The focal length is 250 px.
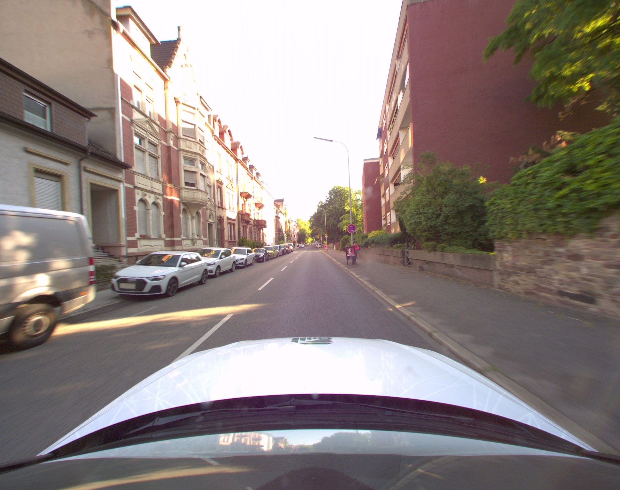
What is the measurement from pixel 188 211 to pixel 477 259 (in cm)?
1967

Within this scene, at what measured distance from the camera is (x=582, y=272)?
178 inches

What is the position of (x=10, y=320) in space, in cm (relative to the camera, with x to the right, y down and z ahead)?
(-463, 114, 381)

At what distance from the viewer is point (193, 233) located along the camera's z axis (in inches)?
801

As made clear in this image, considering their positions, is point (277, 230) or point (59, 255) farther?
point (277, 230)

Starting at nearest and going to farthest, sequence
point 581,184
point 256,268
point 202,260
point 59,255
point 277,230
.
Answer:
point 581,184
point 59,255
point 202,260
point 256,268
point 277,230

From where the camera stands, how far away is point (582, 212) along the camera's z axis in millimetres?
4441

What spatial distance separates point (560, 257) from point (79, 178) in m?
16.6

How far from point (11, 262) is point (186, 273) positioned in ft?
17.5

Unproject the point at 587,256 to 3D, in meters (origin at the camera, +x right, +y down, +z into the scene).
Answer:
(4.90, 0.21, 4.44)

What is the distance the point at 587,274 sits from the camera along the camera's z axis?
4.47 meters

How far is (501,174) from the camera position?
14.3m

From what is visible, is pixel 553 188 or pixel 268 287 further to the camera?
pixel 268 287

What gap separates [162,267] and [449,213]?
393 inches

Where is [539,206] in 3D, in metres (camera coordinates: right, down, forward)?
(4.71, -0.77, 5.13)

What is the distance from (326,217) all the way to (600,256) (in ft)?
225

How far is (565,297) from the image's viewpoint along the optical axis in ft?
16.0

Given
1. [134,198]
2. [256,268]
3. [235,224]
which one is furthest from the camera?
[235,224]

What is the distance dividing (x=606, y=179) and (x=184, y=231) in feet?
70.4

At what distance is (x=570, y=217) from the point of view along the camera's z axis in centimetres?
461

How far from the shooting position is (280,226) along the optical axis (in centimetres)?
7975

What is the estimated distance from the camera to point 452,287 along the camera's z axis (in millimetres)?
7228

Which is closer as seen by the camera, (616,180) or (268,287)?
(616,180)
